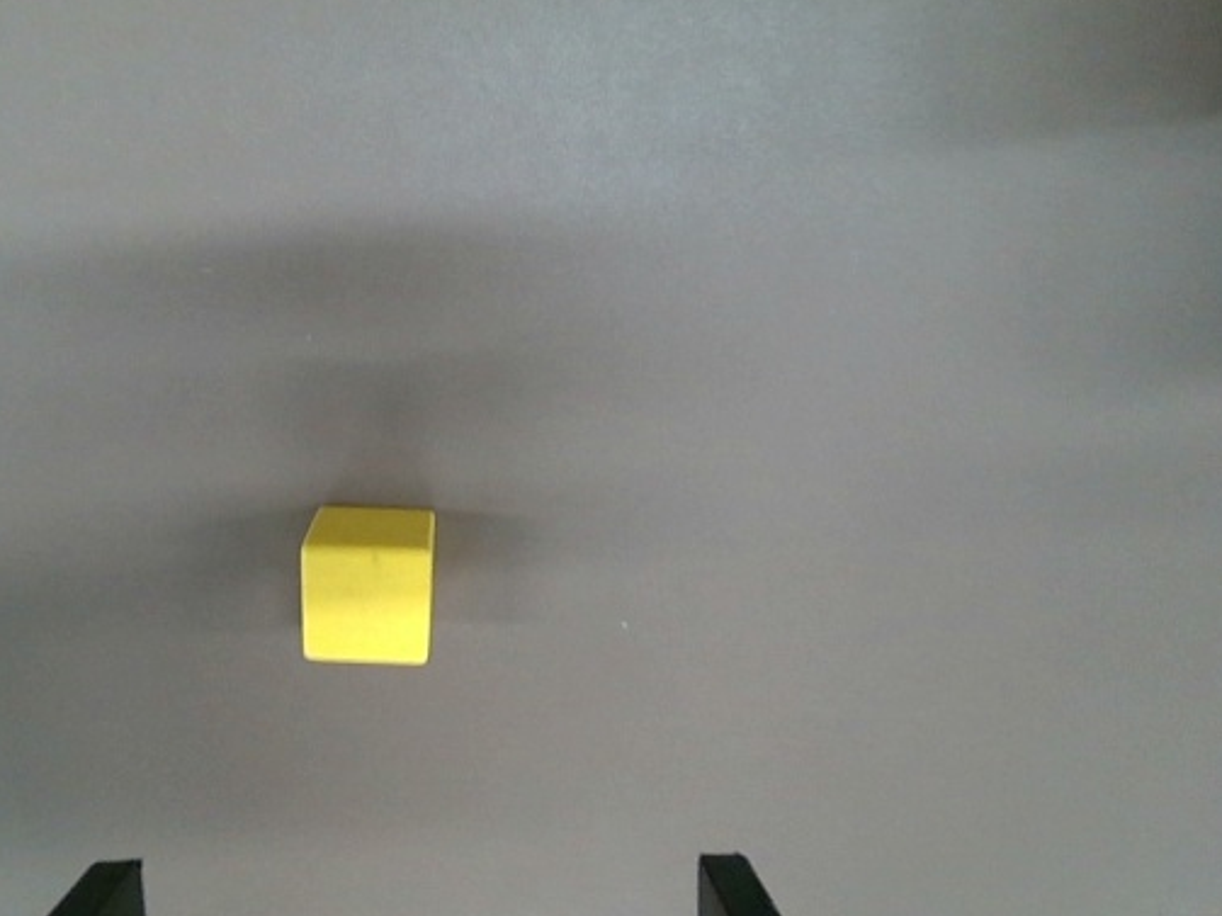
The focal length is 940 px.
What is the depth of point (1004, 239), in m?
0.360
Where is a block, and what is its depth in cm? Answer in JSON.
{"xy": [370, 586], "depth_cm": 36.3}
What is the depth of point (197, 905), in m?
0.486
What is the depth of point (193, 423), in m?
0.393
